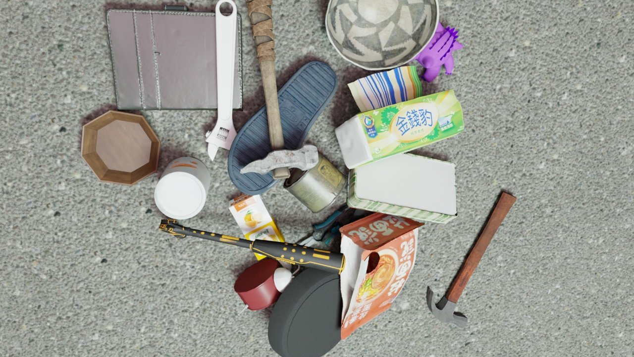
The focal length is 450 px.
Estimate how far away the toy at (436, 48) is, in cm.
79.5
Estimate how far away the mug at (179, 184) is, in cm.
76.5
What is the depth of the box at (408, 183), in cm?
83.3
